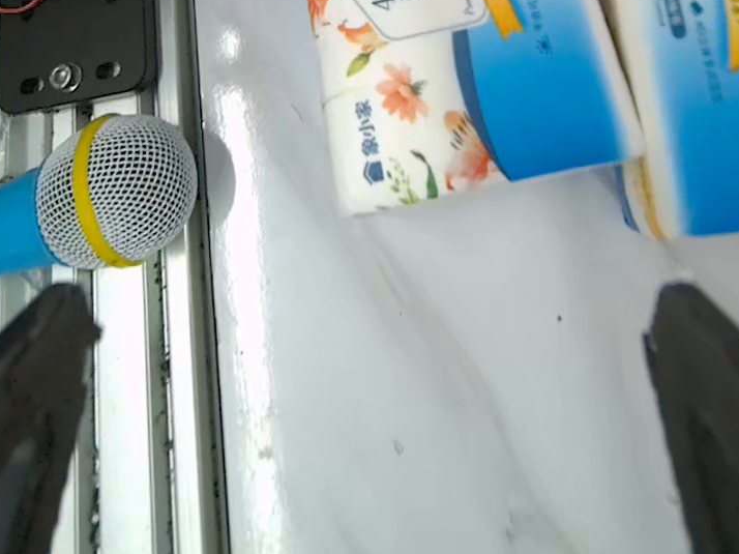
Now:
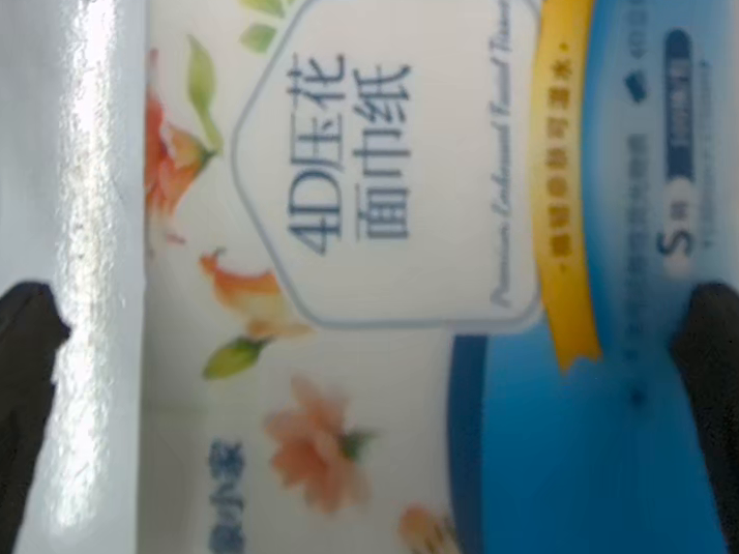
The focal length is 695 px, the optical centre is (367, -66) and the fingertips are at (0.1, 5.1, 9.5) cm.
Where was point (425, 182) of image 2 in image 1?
out of view
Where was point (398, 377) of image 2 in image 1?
[431, 55]
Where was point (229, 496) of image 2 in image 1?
[367, 125]
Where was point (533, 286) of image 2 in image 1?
[482, 3]
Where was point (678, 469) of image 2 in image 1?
[569, 71]
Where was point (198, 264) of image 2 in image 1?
[337, 30]
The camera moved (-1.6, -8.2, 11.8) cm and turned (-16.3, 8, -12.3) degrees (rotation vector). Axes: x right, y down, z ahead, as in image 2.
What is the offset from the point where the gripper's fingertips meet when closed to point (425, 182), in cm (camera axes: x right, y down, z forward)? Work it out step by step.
In image 1: out of view, so can't triangulate
Estimated depth ≈ 9.5 cm
Right of the camera ≈ 0.8 cm
Down from the camera ≈ 3.1 cm
From the fingertips = (right, down, depth) - fingertips = (0.8, 3.1, 9.5) - (0.1, 5.1, 9.5) = (0.7, -2.0, 0.0) cm
Would closing now pinch that exact spot? maybe
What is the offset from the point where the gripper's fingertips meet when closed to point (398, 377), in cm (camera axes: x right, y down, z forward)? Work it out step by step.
In image 1: (431, 55)
Lens distortion: small
With the camera's turn undone = (431, 55) rotated by (16.3, -8, 12.3) degrees = (328, -143)
Parallax in y = -143 - 377 = -520 px
Pixels from centre = -143 - (-66) = -77 px
Depth = (focal length · move down - pixels from centre · move ahead) / parallax = (695 · (-8.2) - (-77) · 11.8) / (-520) = (-5699 - (-908.6)) / (-520) = -4790.4 / (-520) = 9.2 cm
Right of the camera ≈ 0.4 cm
Down from the camera ≈ 5.5 cm
From the fingertips = (right, down, depth) - fingertips = (0.4, 5.5, 9.2) - (0.1, 5.1, 9.5) = (0.3, 0.4, -0.3) cm
Would closing now pinch that exact spot? yes
